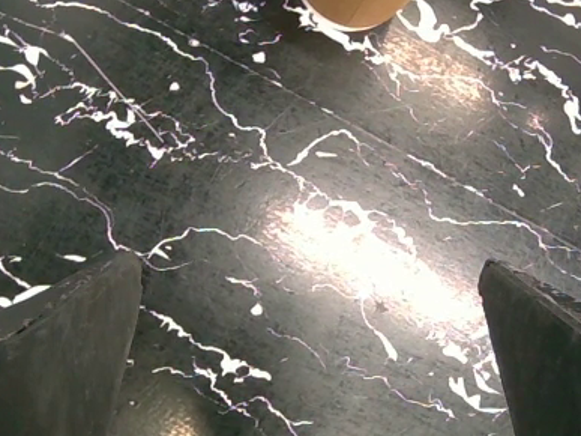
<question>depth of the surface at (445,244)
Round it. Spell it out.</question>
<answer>Thirty-two centimetres</answer>
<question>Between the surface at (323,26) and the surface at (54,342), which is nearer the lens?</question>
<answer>The surface at (54,342)</answer>
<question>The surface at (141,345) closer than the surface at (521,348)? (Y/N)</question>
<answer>N</answer>
